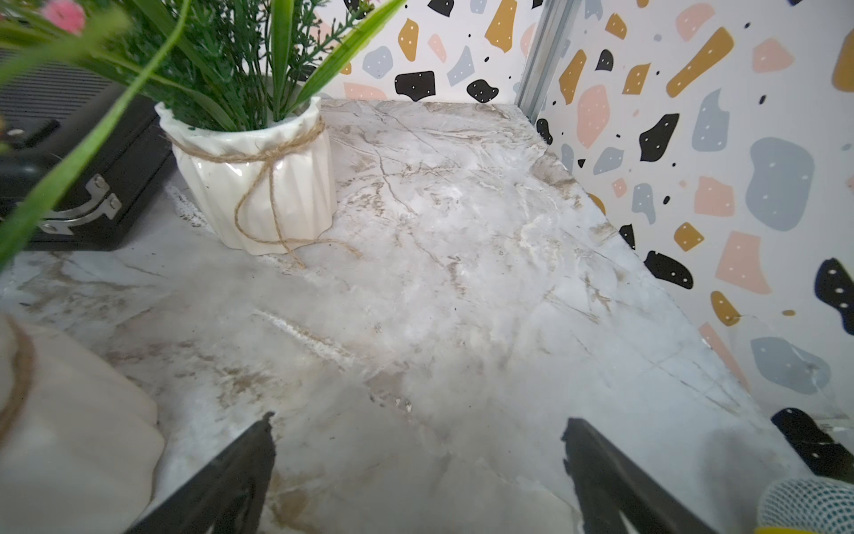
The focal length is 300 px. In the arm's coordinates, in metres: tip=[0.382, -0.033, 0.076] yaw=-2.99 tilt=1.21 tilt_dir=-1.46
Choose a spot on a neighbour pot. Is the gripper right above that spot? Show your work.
Neighbour pot: at (259, 176)
Spot straight below the gripper: (409, 476)
Gap right in the picture ≈ -0.092 m
Gap up in the picture ≈ 0.119 m
Picture right, in the arm's axes = (cos(yaw), sin(yaw)) = (cos(-2.99), sin(-2.99)) = (-0.989, -0.151)
Picture up, in the arm's axes = (-sin(yaw), cos(yaw)) = (0.151, -0.989)
Move = gap right × picture right + gap up × picture up = -0.092 × (-0.989, -0.151) + 0.119 × (0.151, -0.989) = (0.109, -0.104) m
Goal = tip + move = (0.382, -0.033) + (0.109, -0.104) = (0.491, -0.137) m
Length of the move = √(0.109² + (-0.104)²) = 0.151 m
Lined up (within 0.02 m)? 0.151 ≥ 0.02, so no
